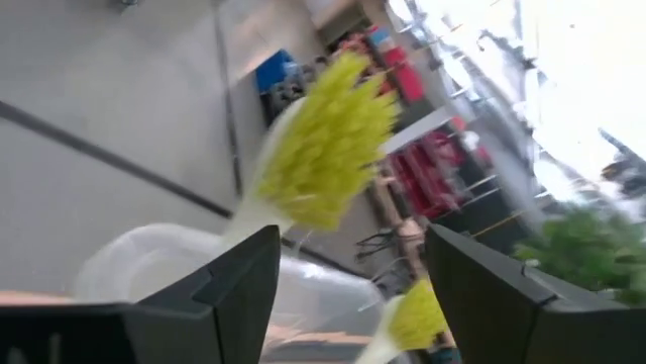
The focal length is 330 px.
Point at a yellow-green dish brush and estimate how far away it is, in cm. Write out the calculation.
Location: (330, 130)
Edge pixels: (287, 228), (363, 58)
Size in the image = sqrt((363 - 287)^2 + (228 - 58)^2) = 186 px
Real size ≈ 7.1 cm
Depth = focal length * real size / size in the image = 330 * 7.1 / 186 = 12.6 cm
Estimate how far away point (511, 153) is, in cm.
433.7
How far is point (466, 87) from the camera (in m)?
4.603
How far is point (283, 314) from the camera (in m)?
0.256
